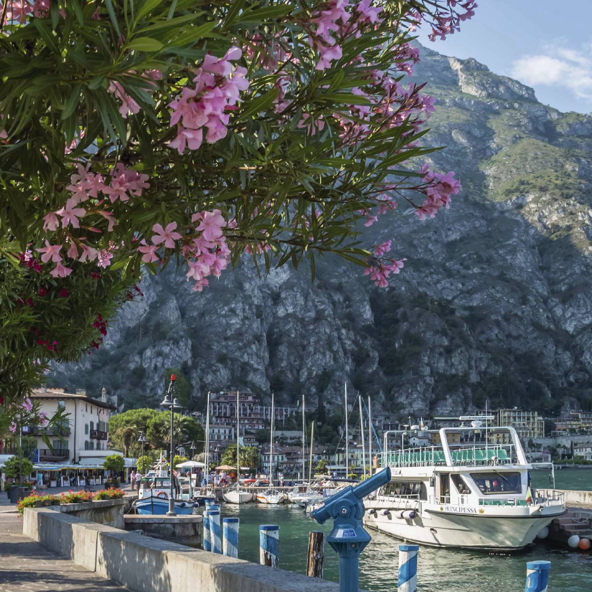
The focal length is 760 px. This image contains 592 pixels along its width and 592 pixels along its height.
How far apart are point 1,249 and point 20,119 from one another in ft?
4.45

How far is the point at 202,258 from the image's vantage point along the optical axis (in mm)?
2808

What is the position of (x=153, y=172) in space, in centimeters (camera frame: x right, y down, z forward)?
(-49, -42, 258)

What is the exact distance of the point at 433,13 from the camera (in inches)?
146

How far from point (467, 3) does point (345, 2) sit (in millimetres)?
1626

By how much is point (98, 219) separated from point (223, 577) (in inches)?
150

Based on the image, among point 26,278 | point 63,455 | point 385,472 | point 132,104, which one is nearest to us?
point 132,104

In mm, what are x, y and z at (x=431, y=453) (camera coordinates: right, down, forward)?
(5792, 6749, 32497)

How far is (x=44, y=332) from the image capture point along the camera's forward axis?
233 inches

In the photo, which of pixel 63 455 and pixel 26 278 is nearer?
pixel 26 278

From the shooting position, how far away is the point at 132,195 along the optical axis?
8.80ft

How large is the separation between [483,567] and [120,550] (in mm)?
19457

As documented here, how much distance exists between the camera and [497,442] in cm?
3900

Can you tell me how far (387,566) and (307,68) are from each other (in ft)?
80.3

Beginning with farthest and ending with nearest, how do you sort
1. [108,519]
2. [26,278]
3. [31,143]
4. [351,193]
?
[108,519], [26,278], [351,193], [31,143]

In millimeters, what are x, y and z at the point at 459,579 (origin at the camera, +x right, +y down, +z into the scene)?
(4943, 8560, 22867)

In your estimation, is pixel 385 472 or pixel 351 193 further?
pixel 385 472

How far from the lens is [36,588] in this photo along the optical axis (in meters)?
8.82

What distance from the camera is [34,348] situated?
19.1ft

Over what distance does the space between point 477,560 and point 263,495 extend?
33576 millimetres

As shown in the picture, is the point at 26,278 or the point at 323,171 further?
the point at 26,278

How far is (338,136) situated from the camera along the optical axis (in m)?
2.75

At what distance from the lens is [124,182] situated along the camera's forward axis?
261cm
